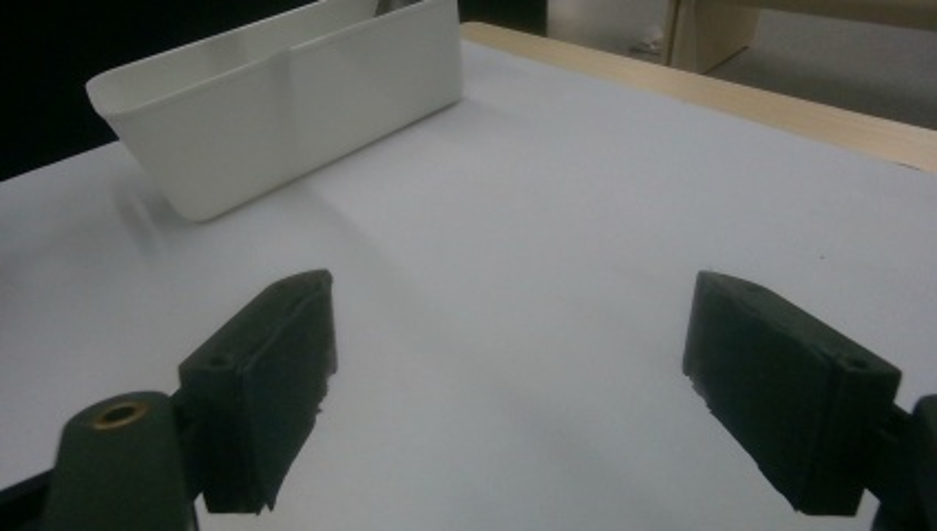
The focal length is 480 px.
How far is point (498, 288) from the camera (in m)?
0.272
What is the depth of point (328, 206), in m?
0.351
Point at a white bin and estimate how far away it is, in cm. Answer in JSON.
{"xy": [248, 105], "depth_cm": 33.0}
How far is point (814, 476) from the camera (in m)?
0.069
